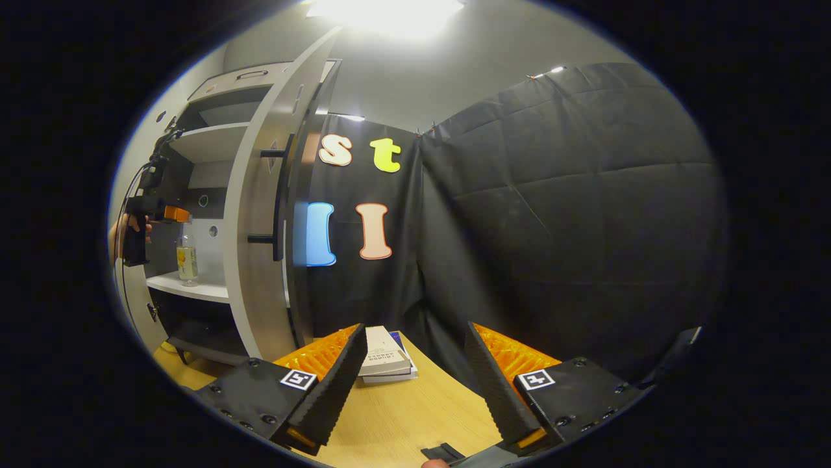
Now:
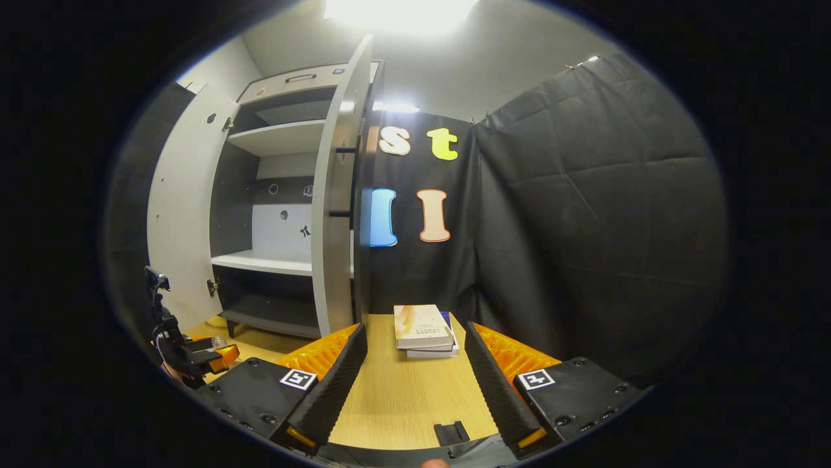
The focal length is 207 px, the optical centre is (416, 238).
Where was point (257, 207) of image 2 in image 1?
[188, 222]
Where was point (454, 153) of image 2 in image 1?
[397, 165]
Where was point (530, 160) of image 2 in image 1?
[477, 172]
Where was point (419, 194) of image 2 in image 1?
[359, 208]
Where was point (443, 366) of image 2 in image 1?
[406, 389]
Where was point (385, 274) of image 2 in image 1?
[325, 295]
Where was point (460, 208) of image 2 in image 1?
[401, 223]
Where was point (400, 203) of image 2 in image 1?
[338, 218]
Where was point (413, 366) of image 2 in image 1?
[373, 391]
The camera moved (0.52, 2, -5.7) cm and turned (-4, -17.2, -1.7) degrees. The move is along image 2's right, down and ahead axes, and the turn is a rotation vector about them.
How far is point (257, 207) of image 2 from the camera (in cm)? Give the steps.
In image 1: (188, 222)
Lens distortion: too large to triangulate
Estimated depth ~ 68.9 cm
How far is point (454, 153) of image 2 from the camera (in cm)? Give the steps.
In image 1: (397, 165)
Lens distortion: too large to triangulate
Estimated depth ~ 116.9 cm
